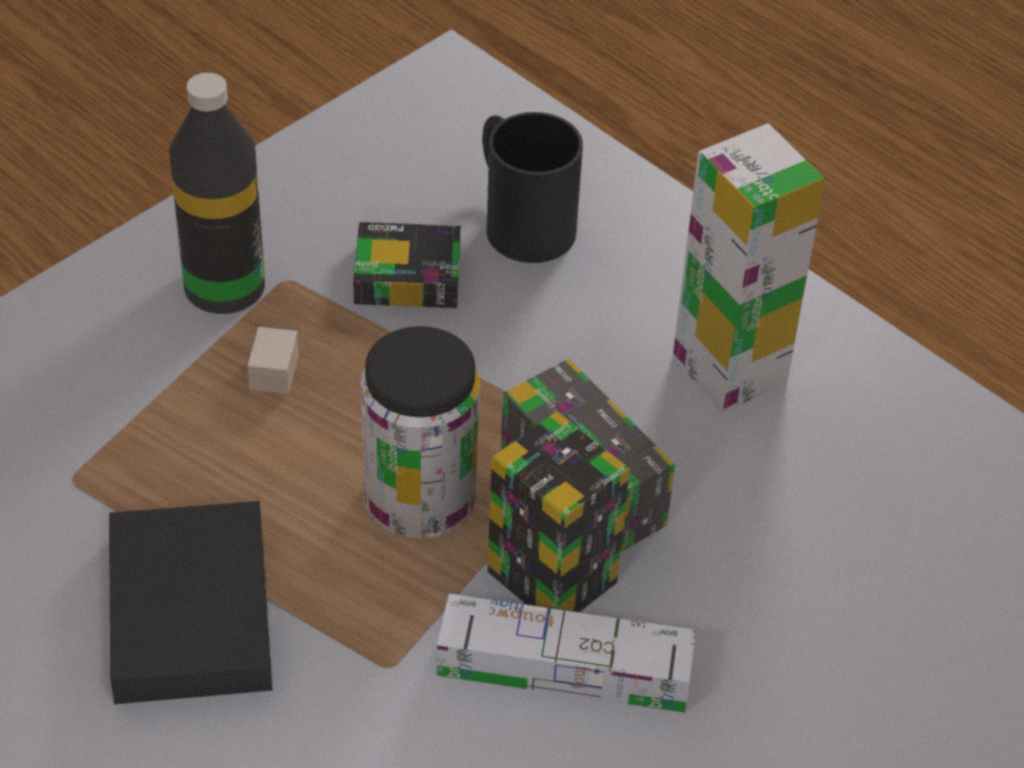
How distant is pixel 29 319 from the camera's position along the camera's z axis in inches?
71.42

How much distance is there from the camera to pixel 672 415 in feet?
5.795

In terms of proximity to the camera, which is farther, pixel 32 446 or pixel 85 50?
pixel 85 50

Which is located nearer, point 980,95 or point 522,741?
point 522,741

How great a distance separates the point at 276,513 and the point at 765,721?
0.402 metres

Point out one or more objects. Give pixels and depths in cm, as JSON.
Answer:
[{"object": "box", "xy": [188, 603], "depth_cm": 158.7}]

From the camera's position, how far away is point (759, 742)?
1.561 meters

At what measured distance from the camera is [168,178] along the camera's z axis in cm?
300.8

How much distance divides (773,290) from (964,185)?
144.1 cm

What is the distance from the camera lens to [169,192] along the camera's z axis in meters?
2.990

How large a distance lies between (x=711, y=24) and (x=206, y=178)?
5.536 feet

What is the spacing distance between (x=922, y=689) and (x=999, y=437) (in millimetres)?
260

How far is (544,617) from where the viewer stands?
1580mm

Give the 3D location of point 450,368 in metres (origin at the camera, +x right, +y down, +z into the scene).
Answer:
(-0.044, -0.011, 1.584)

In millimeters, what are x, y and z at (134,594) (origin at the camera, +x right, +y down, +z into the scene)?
(-272, 151, 1591)

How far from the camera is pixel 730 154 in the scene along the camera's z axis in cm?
164.1

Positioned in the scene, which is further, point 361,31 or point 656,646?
point 361,31

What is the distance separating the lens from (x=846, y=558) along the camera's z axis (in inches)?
65.93
